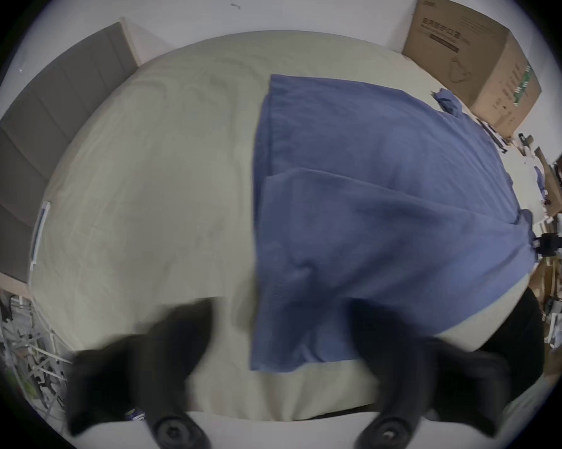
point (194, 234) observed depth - 0.14 m.
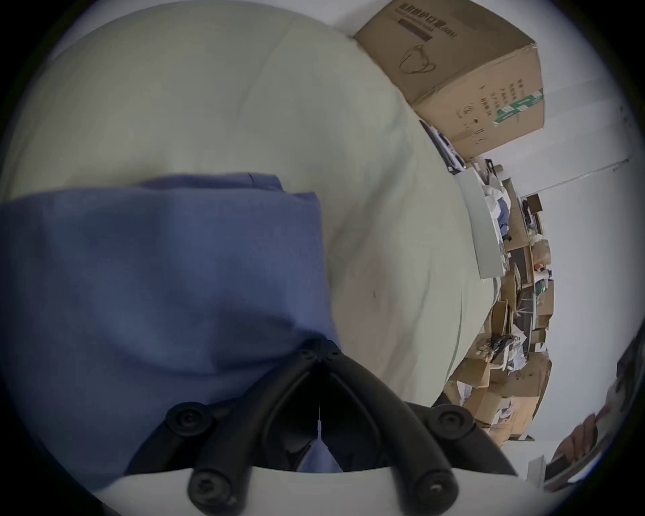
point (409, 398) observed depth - 0.17 m.
